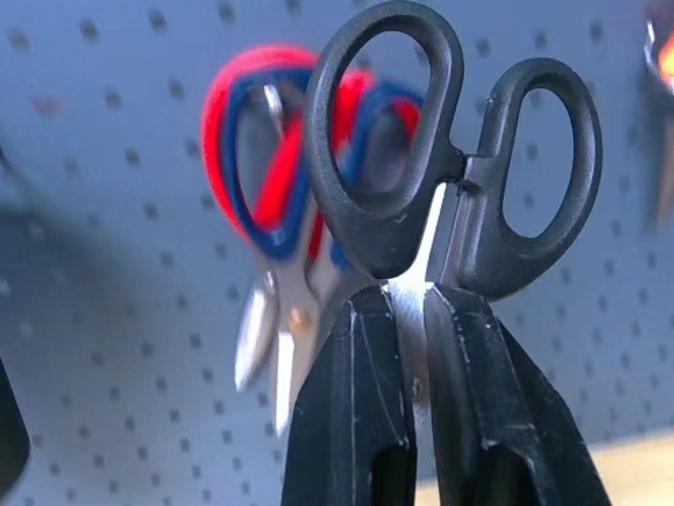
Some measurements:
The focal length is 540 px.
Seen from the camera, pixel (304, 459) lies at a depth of 0.065 meters.
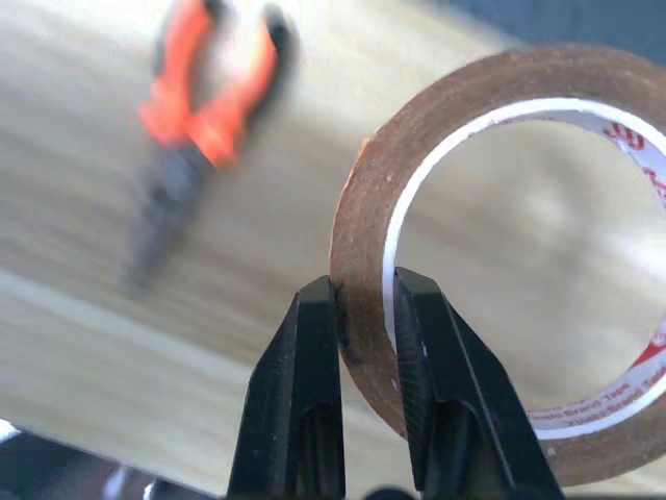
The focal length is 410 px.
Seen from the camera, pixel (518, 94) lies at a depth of 0.097 meters.
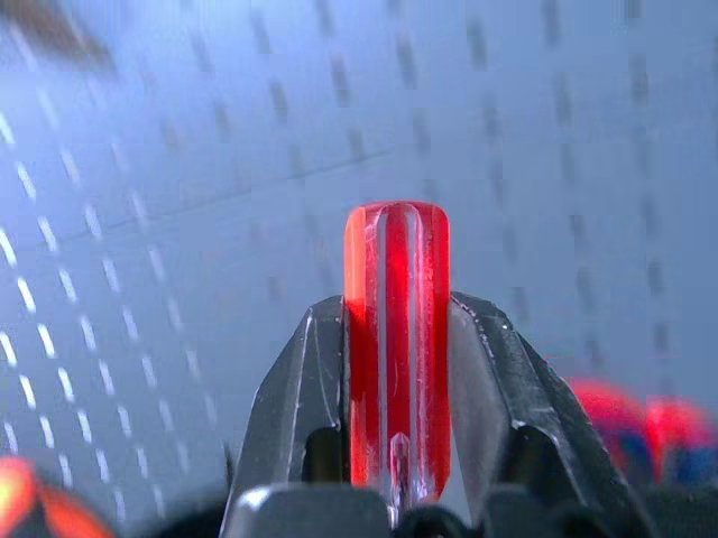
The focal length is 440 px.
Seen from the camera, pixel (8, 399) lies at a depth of 0.211 meters.
